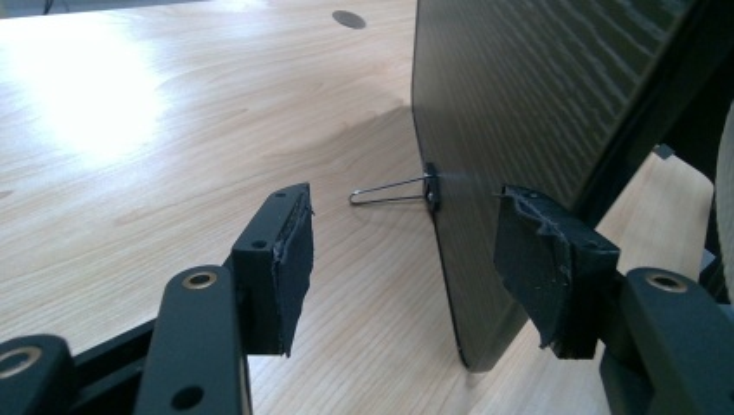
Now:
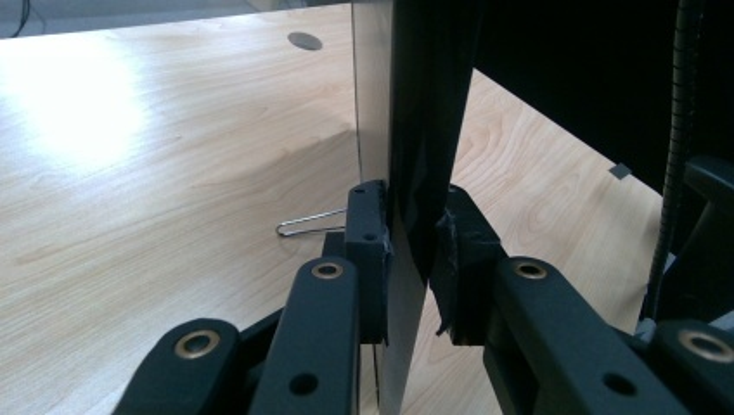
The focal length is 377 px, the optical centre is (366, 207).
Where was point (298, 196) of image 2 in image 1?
[364, 167]
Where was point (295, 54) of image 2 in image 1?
[341, 32]
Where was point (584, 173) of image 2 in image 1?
hidden
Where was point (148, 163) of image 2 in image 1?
[219, 133]
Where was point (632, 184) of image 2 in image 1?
[677, 164]
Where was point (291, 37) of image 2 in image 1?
[335, 15]
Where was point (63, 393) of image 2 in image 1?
hidden
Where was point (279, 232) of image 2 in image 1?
[352, 201]
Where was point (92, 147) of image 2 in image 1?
[166, 117]
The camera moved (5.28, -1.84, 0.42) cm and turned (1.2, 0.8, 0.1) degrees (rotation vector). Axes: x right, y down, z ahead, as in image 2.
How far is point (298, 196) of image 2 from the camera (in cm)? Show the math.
Same point in image 1: (364, 167)
Lens distortion: small
Corrected for the turn = (364, 167) rotated by (-1.2, -0.8, -0.1) degrees = (359, 175)
Disparity in x = 359 - 298 = 61 px
Pixels from centre = 359 - 366 = -7 px
Depth = (focal length * move right - pixels from centre * move ahead) / disparity = (377 * 5.28 - (-7) * 0.42) / 61 = (1990.56 - (-2.94)) / 61 = 1993.5 / 61 = 32.7 cm
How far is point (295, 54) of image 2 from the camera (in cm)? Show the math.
Same point in image 1: (341, 32)
Lens distortion: small
Corrected for the turn = (341, 32) rotated by (-1.2, -0.8, -0.1) degrees = (336, 41)
Disparity in x = 336 - 295 = 41 px
Pixels from centre = 336 - 366 = -30 px
Depth = (focal length * move right - pixels from centre * move ahead) / disparity = (377 * 5.28 - (-30) * 0.42) / 41 = (1990.56 - (-12.6)) / 41 = 2003.16 / 41 = 48.9 cm
